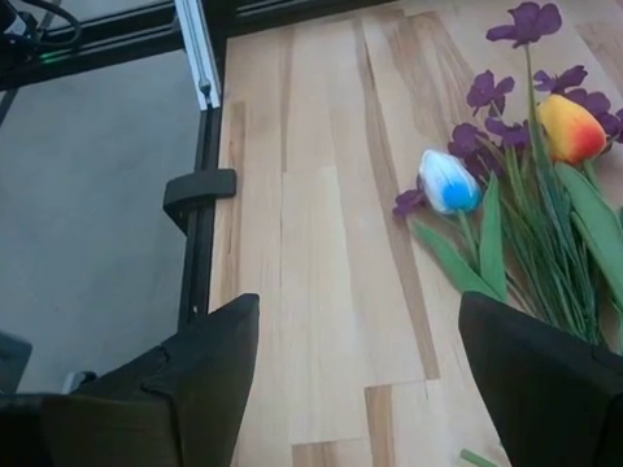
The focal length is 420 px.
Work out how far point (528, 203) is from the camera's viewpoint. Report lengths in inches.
9.8in

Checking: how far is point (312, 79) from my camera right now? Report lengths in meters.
0.392m

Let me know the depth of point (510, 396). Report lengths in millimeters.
82mm

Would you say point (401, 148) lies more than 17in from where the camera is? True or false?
false

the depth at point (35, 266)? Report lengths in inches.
57.7in

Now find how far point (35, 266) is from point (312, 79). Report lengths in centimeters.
145.9cm

